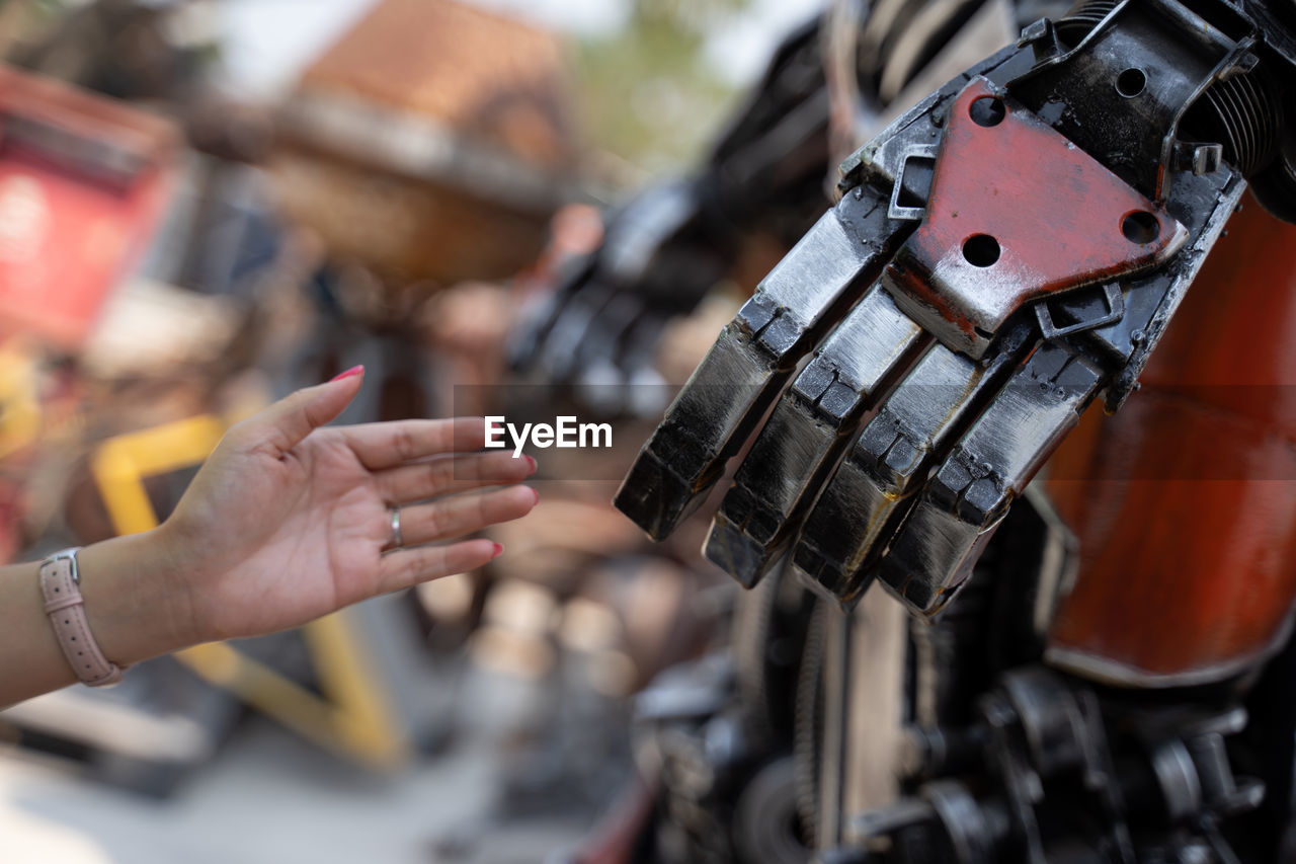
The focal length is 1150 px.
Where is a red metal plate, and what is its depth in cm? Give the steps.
Pixel: (1018, 223)
Edges: (885, 278), (1124, 181)
Size in pixels = sqrt((1124 - 885)^2 + (278 - 181)^2) = 258 px
True size: about 11.5 cm
Depth = focal length * true size / size in pixels = 1150 * 11.5 / 258 = 51.3 cm
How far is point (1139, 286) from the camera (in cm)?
51.2
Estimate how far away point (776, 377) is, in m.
0.537
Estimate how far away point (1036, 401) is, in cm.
50.7
